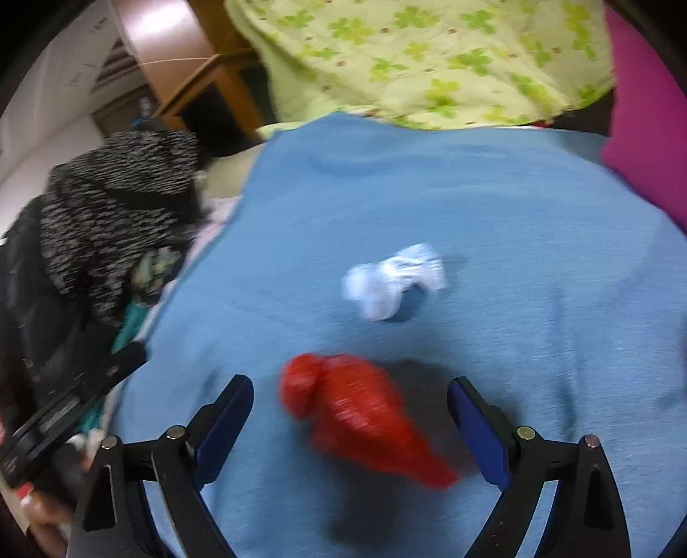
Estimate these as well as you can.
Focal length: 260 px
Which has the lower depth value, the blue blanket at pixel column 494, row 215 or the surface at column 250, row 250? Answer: The blue blanket at pixel column 494, row 215 is the nearer one.
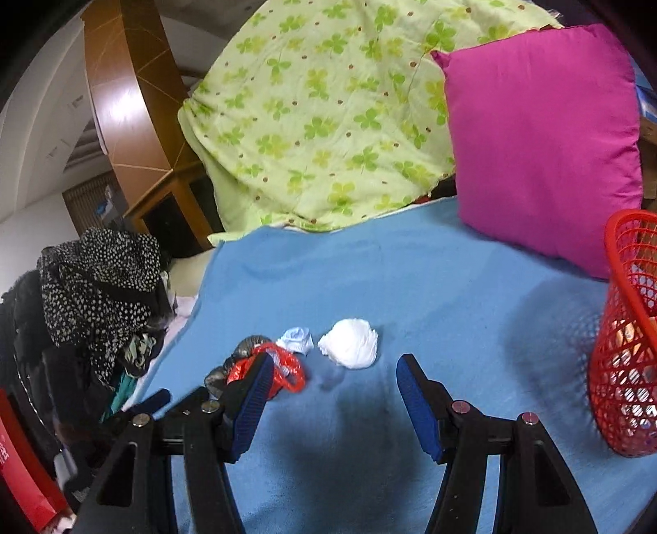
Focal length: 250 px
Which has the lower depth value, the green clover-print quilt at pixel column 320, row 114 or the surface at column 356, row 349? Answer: The surface at column 356, row 349 is the nearer one.
